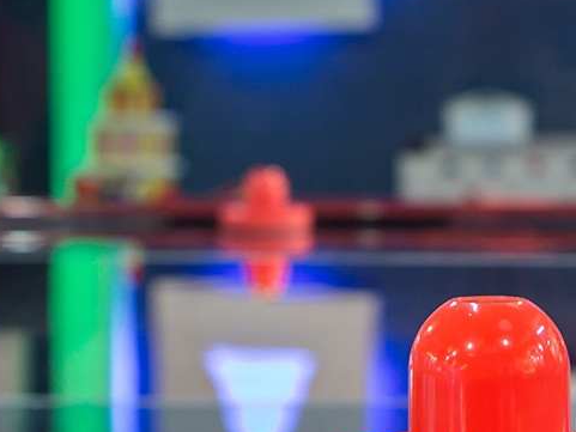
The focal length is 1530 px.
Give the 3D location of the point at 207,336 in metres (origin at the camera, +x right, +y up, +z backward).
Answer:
(-0.05, -0.08, -1.04)

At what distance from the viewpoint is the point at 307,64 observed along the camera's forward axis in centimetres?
555

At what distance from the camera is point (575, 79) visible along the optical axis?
211 inches

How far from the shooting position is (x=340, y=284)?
1505 mm

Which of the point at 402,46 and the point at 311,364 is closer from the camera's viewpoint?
the point at 311,364

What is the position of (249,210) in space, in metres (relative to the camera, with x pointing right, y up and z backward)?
(-0.06, 0.01, -2.54)

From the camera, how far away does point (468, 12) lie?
5412mm

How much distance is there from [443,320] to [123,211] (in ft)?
8.51

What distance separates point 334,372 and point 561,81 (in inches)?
182

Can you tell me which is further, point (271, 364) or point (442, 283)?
point (442, 283)

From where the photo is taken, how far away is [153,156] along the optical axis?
15.1ft

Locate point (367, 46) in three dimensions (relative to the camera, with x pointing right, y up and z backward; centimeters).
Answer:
(28, 60, -550)

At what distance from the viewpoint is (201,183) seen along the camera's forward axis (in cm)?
565

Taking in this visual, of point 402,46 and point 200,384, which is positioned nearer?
point 200,384

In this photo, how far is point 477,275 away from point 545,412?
125 cm

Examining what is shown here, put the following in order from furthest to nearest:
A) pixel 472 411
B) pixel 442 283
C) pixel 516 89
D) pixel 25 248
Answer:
pixel 516 89, pixel 25 248, pixel 442 283, pixel 472 411

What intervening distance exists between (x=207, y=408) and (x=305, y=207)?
7.07 feet

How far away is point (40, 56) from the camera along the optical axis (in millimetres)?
5435

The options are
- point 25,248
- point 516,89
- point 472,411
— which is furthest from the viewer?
point 516,89

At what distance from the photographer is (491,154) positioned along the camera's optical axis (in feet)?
17.4

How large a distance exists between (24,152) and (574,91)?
195cm

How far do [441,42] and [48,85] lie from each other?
140cm

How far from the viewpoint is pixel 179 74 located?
5628 millimetres
